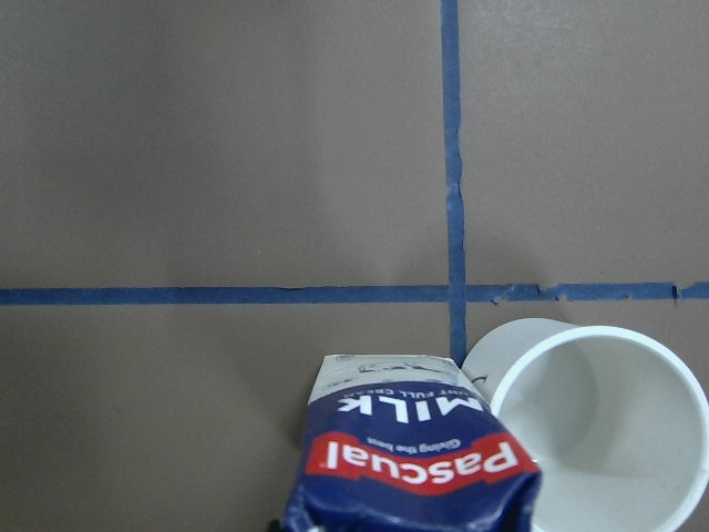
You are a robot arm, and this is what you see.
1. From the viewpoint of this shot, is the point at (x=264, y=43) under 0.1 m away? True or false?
false
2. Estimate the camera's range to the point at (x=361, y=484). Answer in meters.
About 0.140 m from the camera.
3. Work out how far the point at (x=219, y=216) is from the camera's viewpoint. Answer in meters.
Depth: 0.298 m.
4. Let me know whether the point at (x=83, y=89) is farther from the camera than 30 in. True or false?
false
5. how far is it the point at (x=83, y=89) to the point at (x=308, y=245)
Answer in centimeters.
Close to 15.9 cm.
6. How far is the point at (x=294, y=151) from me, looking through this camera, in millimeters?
It's roughly 298 mm from the lens.
